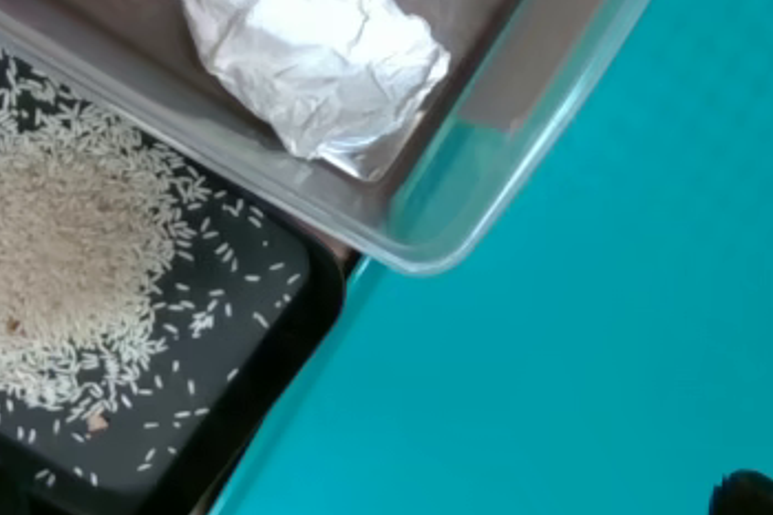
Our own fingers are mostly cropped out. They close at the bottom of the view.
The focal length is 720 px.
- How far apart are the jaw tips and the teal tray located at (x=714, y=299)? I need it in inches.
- 12.6 in
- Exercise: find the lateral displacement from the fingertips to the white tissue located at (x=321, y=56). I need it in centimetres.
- Left: 1.8 cm
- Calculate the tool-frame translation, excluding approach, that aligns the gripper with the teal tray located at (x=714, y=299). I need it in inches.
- Right: 6.9 in, down: 4.4 in
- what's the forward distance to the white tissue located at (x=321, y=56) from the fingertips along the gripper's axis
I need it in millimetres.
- 190 mm
